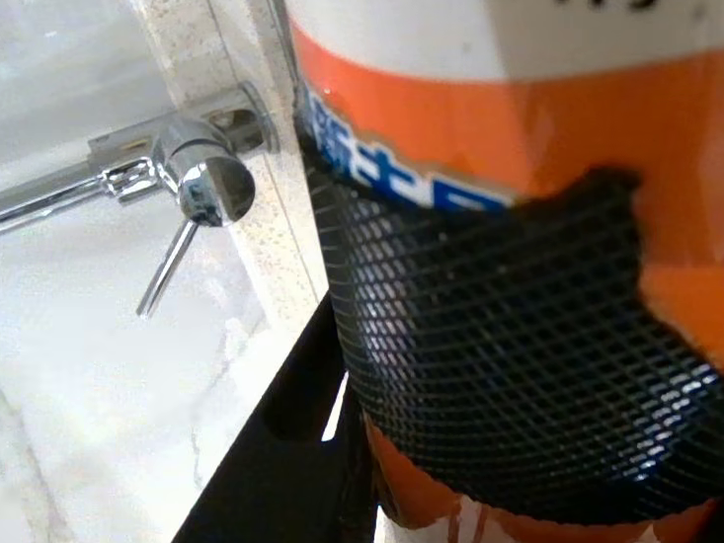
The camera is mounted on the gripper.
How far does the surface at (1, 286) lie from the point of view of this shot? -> 50.0 cm.
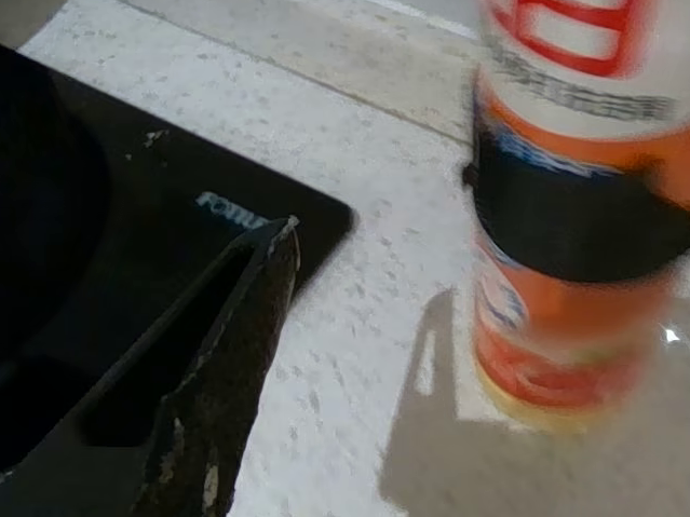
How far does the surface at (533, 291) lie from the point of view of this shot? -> 15.2 cm.
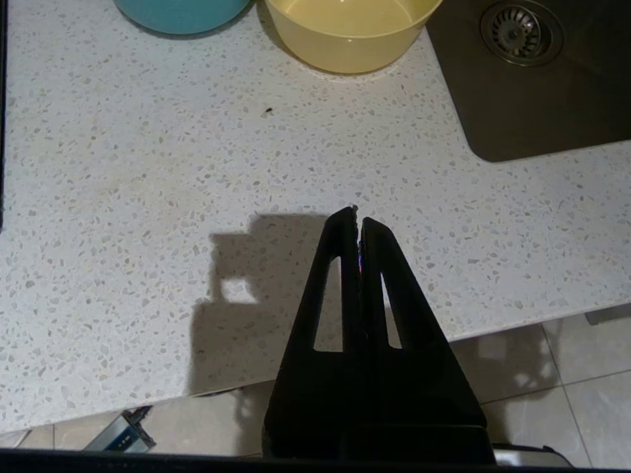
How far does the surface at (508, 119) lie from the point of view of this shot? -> 28.0 cm.
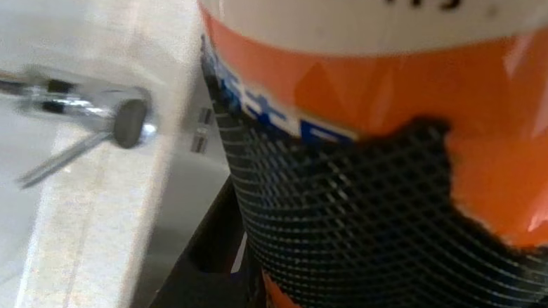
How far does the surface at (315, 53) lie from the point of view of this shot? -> 5.2 cm.
